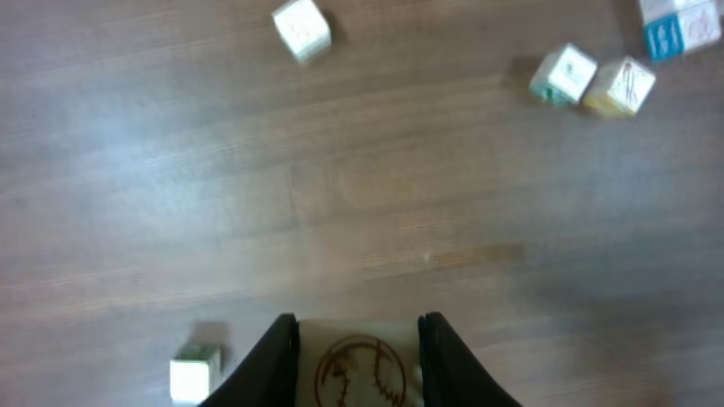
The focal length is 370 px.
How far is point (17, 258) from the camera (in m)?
0.294
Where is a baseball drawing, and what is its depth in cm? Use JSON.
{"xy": [360, 379], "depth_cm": 8.1}
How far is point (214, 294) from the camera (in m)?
0.306
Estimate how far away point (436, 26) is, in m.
0.293
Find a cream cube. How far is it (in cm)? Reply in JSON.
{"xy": [567, 71], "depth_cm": 27.3}
